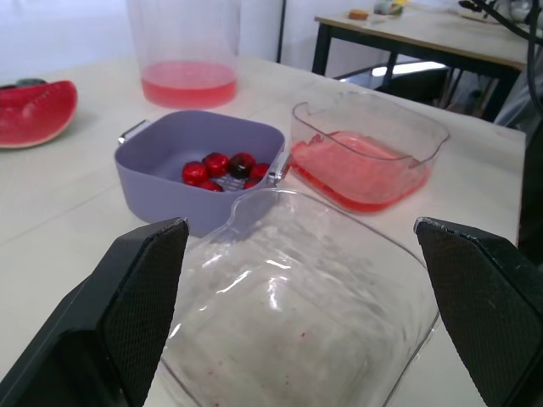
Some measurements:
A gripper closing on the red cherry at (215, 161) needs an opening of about 27 mm.
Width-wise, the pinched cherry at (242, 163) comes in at 26 mm.
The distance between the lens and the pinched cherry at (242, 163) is 371 mm.
